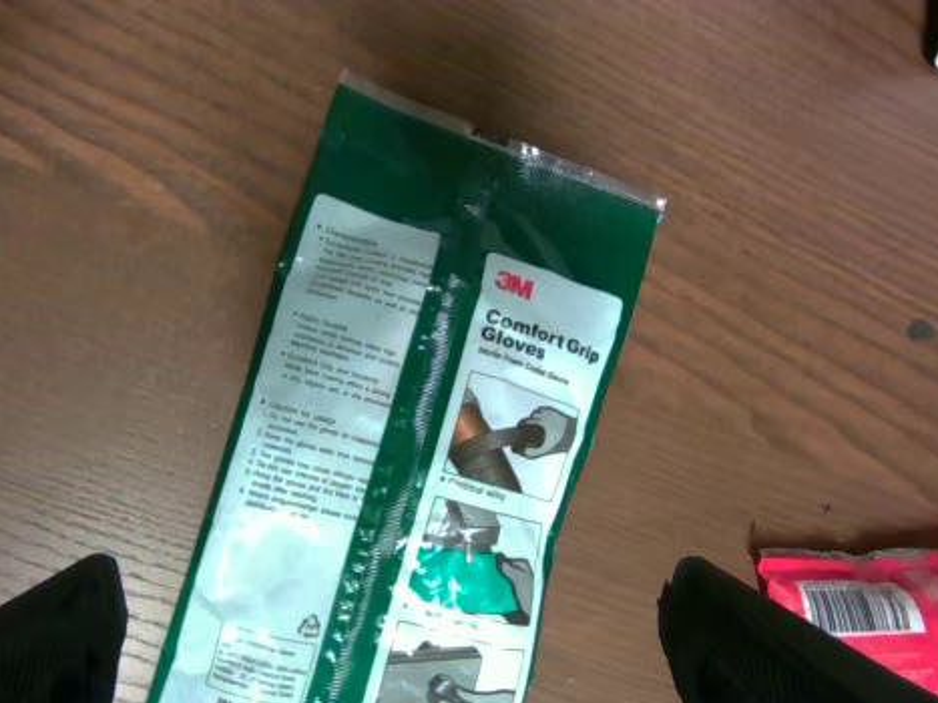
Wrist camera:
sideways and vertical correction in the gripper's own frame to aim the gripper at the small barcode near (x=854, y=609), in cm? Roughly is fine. 19 cm to the right, 13 cm down.
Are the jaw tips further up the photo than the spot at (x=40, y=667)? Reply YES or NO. YES.
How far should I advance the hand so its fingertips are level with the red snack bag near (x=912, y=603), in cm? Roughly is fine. 12 cm.
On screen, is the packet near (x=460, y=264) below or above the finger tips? Above.
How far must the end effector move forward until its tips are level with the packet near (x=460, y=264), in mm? 170 mm.
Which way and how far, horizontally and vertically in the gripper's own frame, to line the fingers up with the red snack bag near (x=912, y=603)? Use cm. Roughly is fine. 21 cm to the right, 13 cm down.
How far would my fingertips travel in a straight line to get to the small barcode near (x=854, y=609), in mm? 253 mm.
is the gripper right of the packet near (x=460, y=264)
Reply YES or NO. NO.
